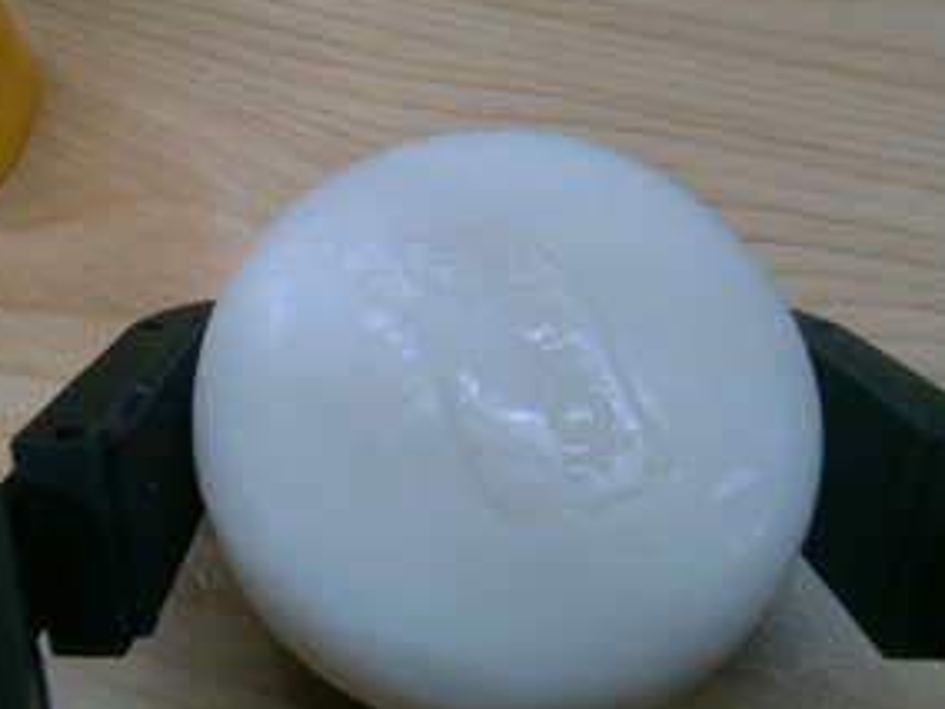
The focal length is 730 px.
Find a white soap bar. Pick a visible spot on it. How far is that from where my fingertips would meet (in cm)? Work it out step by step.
Where the fingertips would meet: at (472, 364), depth ~ 11.2 cm
White soap bar: at (510, 431), depth ~ 6.0 cm
Ahead = object depth - fingertip depth = 6.0 - 11.2 = -5.2 cm
Right of the fingertips ~ -0.1 cm
Down from the fingertips ~ 0.2 cm
Total distance = sqrt(ahead**2 + right**2 + down**2) = sqrt((-5.2)**2 + (-0.1)**2 + 0.2**2) = 5.2 cm
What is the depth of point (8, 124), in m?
0.13
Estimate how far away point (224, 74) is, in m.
0.14
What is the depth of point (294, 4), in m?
0.15
